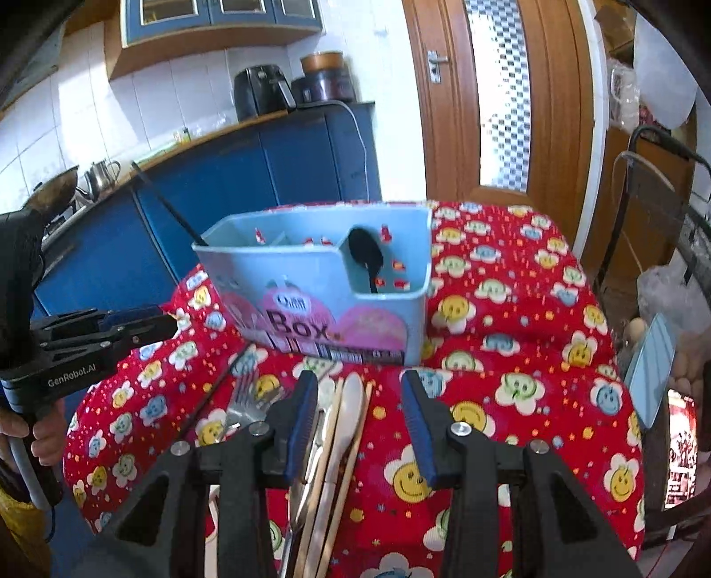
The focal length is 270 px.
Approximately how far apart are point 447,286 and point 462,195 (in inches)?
49.56

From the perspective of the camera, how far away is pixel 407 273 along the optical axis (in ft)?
0.73

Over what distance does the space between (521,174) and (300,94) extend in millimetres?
1167

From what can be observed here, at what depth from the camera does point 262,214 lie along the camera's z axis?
0.23 m

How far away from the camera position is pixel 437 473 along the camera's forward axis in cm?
6.3

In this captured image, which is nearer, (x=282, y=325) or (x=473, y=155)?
(x=282, y=325)

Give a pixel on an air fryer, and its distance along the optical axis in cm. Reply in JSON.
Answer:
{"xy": [260, 91], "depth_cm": 82.5}

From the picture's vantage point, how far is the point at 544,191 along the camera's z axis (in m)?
1.00

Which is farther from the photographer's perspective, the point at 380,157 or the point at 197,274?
the point at 380,157

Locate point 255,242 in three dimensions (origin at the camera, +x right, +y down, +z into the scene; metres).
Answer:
(-0.099, -0.065, 0.249)

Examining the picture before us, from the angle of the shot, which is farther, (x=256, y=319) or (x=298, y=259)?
(x=256, y=319)

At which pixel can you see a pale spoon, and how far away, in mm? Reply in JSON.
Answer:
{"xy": [347, 414], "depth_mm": 177}

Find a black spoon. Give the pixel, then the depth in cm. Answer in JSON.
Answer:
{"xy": [367, 258], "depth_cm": 20.9}

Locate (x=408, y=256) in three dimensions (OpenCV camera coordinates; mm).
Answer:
(41, -41, 211)

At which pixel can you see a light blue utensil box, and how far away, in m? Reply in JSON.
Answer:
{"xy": [320, 289], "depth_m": 0.178}

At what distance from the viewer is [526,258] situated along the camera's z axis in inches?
11.34

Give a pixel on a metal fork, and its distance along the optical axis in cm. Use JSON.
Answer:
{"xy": [242, 403], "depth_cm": 20.3}

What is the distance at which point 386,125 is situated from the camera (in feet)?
4.04

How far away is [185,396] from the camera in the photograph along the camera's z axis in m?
0.21

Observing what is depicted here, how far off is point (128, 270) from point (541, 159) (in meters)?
1.64

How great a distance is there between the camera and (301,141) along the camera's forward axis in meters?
0.91

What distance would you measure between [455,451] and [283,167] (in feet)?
3.43
